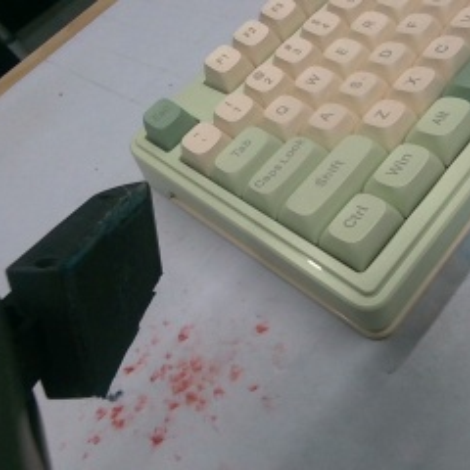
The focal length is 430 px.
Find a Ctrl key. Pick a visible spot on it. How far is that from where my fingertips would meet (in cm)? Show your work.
Where the fingertips would meet: pixel (315, 217), depth ≈ 10.8 cm
Ctrl key: pixel (361, 218), depth ≈ 13.0 cm
Ahead = object depth − fingertip depth = 13.0 − 10.8 = 2.2 cm
Right of the fingertips ≈ 1.5 cm
Down from the fingertips ≈ -0.1 cm
Straight-line distance = √(ahead² + right² + down²) = √(2.2² + 1.5² + (-0.1)²) = 2.7 cm
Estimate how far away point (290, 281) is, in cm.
15.5
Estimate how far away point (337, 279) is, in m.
0.131
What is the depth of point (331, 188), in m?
0.139
